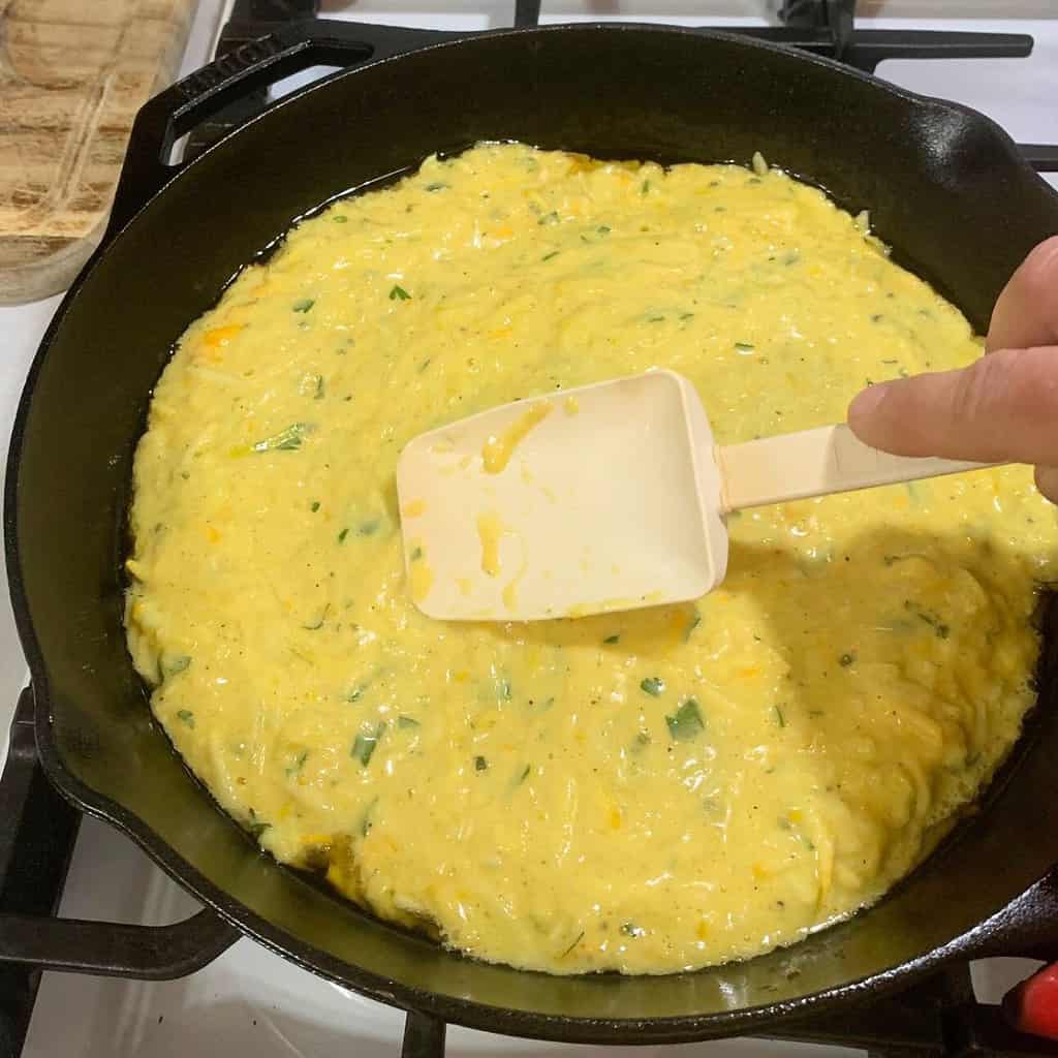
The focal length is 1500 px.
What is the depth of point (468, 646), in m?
0.45
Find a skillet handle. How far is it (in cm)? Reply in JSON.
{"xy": [236, 86], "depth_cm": 50.3}
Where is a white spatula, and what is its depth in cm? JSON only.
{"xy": [604, 497], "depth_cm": 44.2}
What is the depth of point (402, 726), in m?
0.45
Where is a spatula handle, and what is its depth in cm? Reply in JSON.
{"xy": [816, 467], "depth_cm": 39.5}
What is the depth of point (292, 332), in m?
0.52
